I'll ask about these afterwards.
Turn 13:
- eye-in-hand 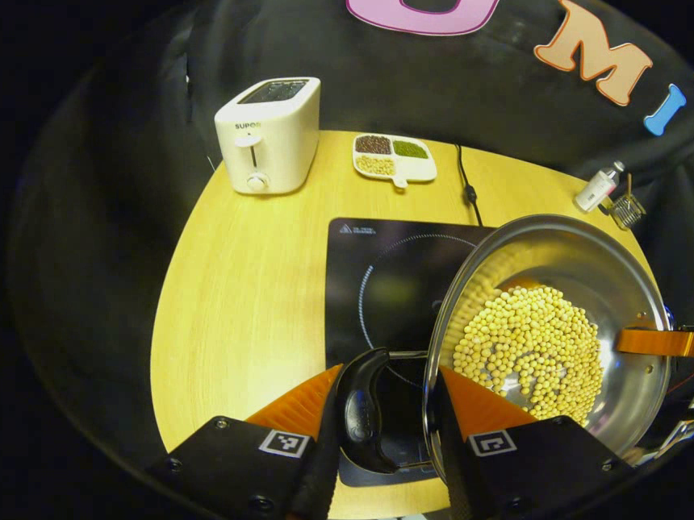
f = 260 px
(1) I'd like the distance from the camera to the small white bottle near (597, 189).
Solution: 37.1 cm.
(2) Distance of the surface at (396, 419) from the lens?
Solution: 18.5 cm.
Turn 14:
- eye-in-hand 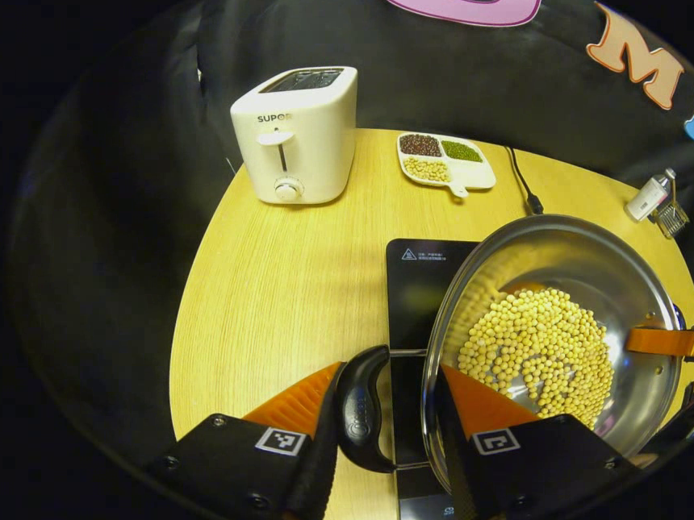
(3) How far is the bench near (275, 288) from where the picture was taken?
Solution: 25.0 cm.
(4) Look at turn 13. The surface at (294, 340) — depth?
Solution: 25.6 cm.
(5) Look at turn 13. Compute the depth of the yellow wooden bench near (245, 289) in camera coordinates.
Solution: 28.5 cm.
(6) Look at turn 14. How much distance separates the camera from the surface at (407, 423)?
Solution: 14.8 cm.
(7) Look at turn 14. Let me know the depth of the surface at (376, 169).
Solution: 36.7 cm.
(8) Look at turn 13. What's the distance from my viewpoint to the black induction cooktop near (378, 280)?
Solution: 26.3 cm.
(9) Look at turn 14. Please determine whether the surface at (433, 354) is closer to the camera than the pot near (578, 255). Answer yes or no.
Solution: Yes.
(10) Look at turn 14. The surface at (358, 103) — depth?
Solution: 41.6 cm.
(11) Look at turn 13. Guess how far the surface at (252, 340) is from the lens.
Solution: 25.0 cm.
